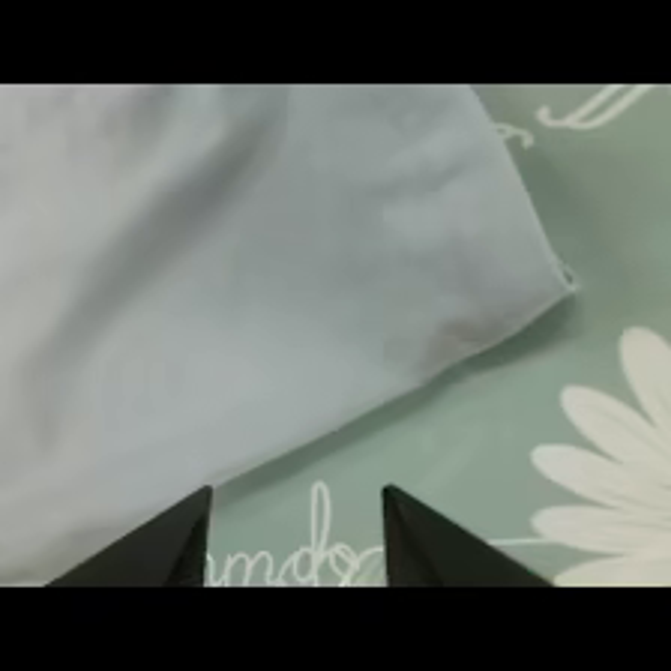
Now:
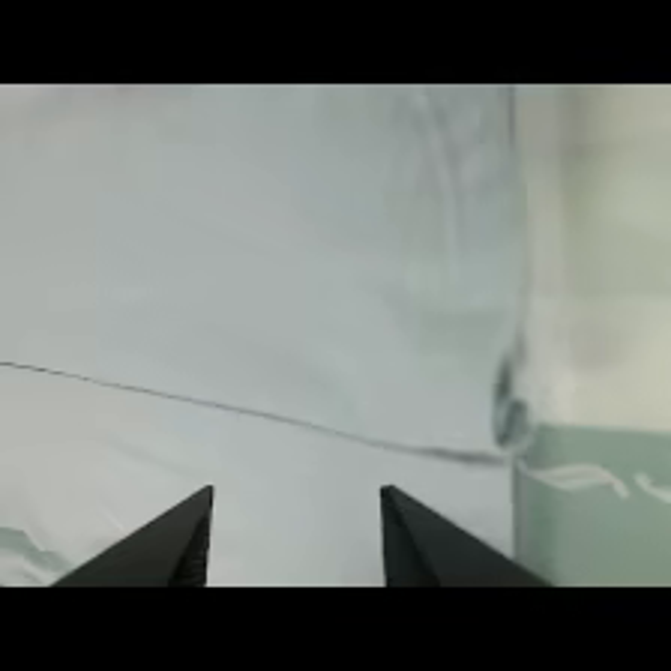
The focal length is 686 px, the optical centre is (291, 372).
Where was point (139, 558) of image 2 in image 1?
on the gripper
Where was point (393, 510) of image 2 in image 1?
on the gripper
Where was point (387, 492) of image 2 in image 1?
on the gripper
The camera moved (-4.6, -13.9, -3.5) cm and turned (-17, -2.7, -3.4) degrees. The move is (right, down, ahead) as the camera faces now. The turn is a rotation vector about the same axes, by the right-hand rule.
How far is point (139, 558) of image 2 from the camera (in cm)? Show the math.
Same point in image 1: it moves with the camera, so can't triangulate
Estimated depth ≈ 14.2 cm
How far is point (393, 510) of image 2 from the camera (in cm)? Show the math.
Same point in image 1: it moves with the camera, so can't triangulate
Estimated depth ≈ 17.7 cm
